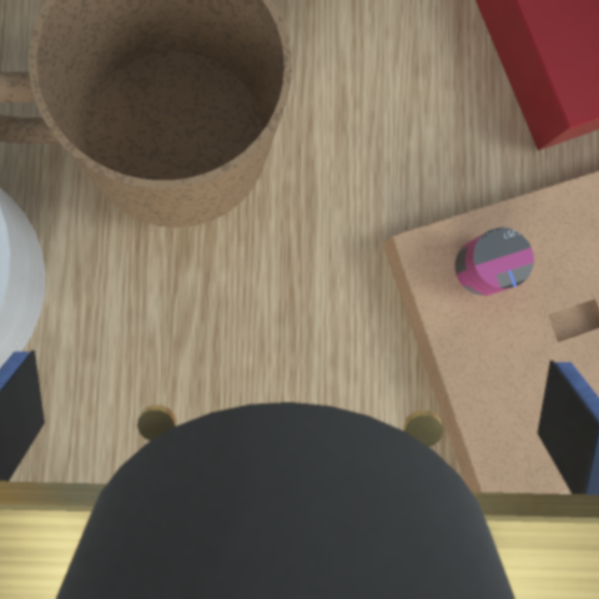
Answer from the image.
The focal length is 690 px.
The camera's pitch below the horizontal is 81°.
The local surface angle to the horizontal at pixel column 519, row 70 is 90°.
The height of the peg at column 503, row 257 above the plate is 21 mm.
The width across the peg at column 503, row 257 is 23 mm.
